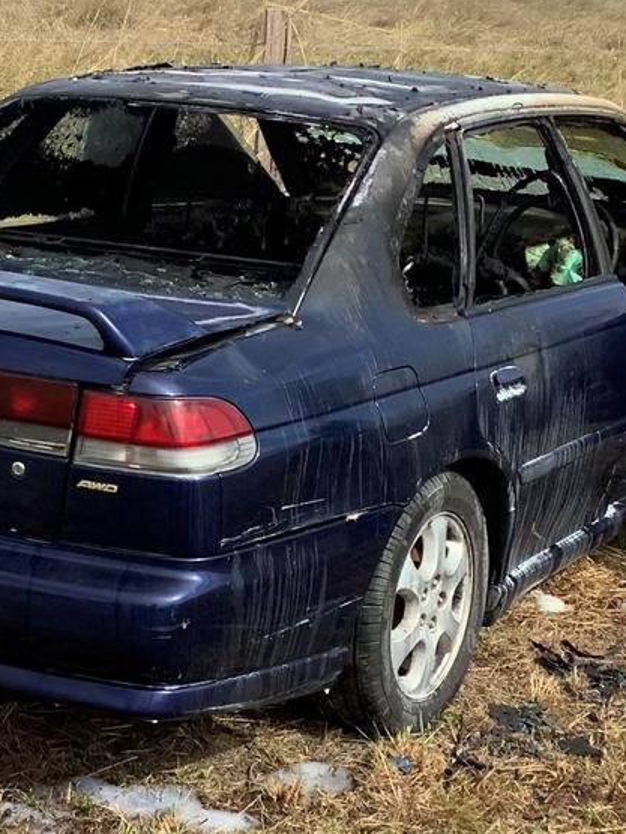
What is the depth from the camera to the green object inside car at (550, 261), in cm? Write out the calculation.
Edge pixels: (525, 260), (584, 260)
True size parallel to the image plane: about 17.5 cm
Size in the image = 584 - 525 = 59 px
Focal length: about 1430 px
Distance = focal length * true size / size in the image = 1430 * 17.5 / 59 = 424.2 cm
